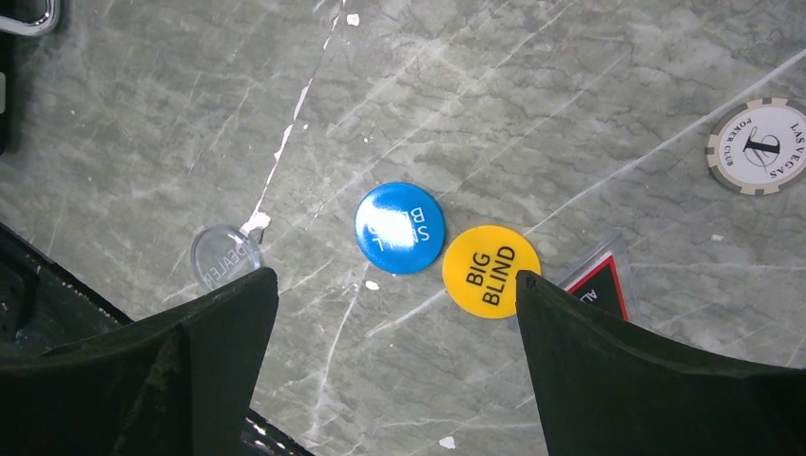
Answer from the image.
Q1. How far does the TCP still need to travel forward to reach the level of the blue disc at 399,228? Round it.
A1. 6 cm

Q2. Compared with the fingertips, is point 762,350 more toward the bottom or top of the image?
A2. bottom

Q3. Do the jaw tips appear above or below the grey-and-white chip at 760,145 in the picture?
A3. below

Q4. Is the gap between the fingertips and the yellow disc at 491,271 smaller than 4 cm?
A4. nope

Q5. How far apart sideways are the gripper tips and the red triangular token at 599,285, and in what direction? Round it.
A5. 9 cm to the right

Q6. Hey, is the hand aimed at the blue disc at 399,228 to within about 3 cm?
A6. nope

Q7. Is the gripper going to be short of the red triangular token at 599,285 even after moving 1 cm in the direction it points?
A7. yep

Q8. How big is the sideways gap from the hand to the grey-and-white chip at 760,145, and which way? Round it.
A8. 15 cm to the right

